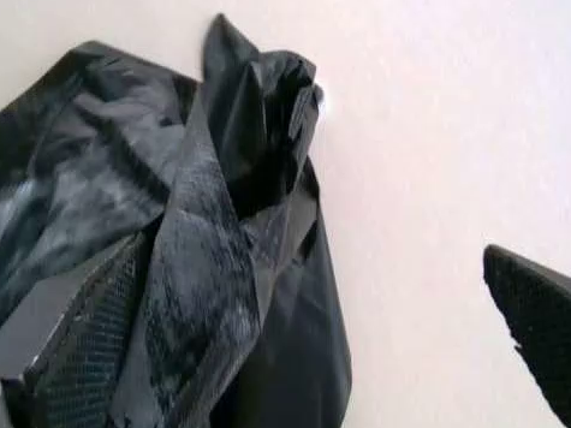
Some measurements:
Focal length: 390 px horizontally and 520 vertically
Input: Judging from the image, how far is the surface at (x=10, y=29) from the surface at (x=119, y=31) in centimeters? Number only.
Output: 8.6
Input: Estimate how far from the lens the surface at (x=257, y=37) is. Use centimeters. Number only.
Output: 39.0
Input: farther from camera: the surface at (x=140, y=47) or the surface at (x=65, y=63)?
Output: surface at (x=140, y=47)
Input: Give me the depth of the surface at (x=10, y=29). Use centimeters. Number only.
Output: 31.6
